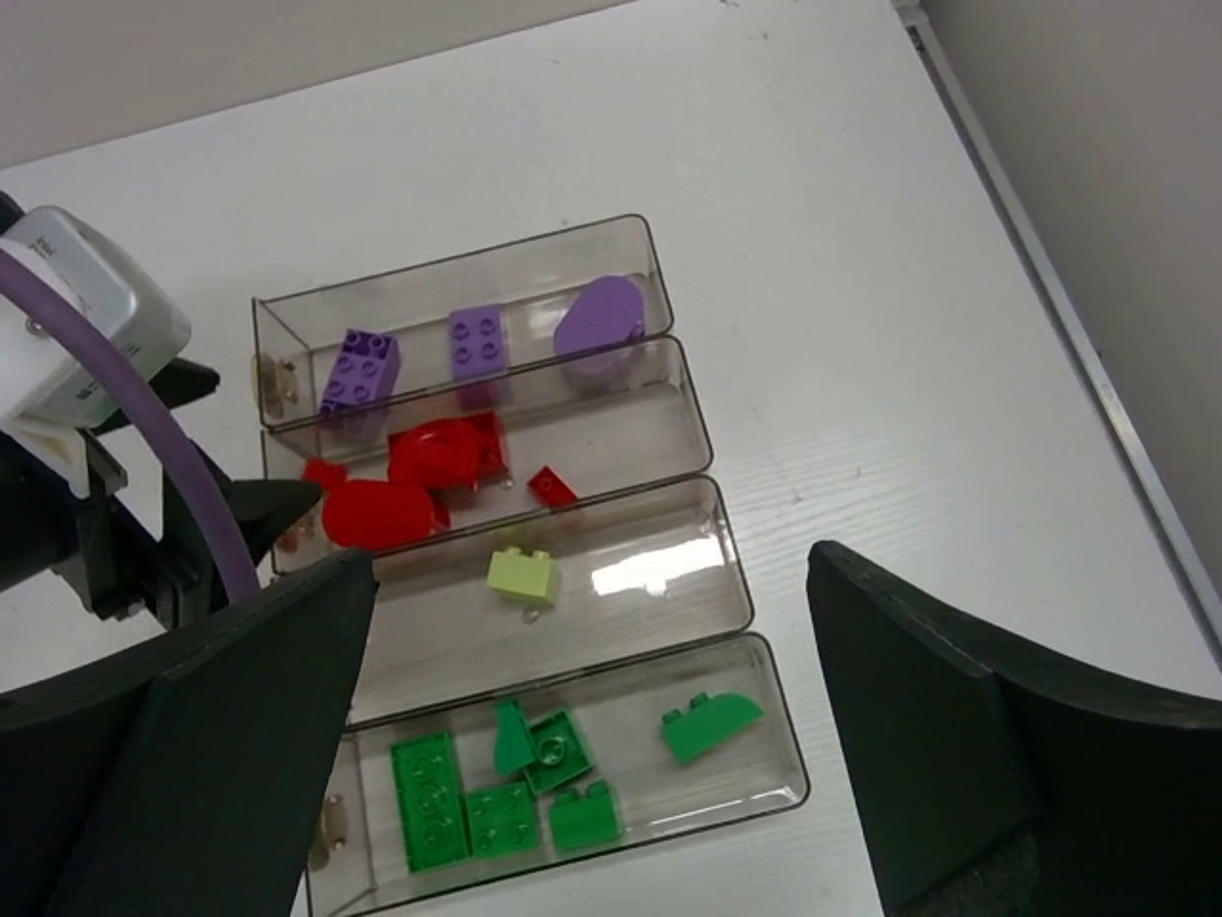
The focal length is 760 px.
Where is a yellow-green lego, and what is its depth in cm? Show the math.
Location: (524, 577)
Endpoints: (489, 572), (558, 581)
Span in the image = sqrt((558 - 489)**2 + (581 - 572)**2) = 70 px
Real span ~ 3.6 cm
Depth = focal length * real span / span in the image = 760 * 3.6 / 70 = 39.1 cm
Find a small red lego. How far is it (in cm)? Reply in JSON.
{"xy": [545, 486], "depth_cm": 42.0}
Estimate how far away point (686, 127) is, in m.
0.507
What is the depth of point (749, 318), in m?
0.461
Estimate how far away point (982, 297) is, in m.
0.454
